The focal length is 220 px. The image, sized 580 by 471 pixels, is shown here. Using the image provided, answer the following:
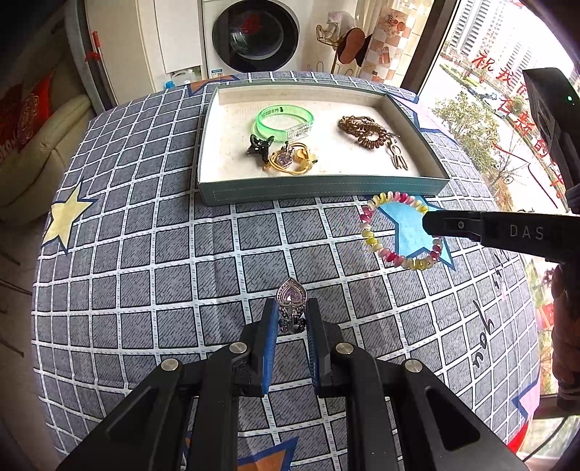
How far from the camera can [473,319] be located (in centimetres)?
18.5

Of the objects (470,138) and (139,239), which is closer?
(139,239)

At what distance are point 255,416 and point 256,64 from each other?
1414 mm

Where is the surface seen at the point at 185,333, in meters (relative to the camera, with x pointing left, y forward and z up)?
(0.088, 0.160, -0.071)

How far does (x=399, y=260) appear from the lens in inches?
6.00

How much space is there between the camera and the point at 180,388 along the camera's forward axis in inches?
2.14

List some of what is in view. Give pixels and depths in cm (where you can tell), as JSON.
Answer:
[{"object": "open tray", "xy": [322, 187], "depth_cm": 21.1}, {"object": "washing machine", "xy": [253, 36]}, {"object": "purple heart stone", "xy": [290, 294], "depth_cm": 12.8}, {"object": "sofa", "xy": [36, 145]}]

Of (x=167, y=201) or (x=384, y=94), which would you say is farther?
(x=384, y=94)

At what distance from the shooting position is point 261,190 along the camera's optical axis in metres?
0.202

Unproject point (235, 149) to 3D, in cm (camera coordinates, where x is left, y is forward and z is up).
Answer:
(6.9, 24.5, 11.8)

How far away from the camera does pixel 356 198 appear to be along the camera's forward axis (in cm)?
23.4

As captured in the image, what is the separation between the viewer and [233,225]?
8.11 inches

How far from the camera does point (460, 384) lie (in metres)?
0.154

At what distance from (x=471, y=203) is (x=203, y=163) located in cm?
37.0

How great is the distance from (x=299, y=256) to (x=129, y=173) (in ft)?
0.805

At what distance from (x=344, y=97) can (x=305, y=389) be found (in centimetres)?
40.8

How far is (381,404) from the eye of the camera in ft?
0.151

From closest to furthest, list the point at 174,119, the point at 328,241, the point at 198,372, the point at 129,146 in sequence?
1. the point at 198,372
2. the point at 328,241
3. the point at 129,146
4. the point at 174,119
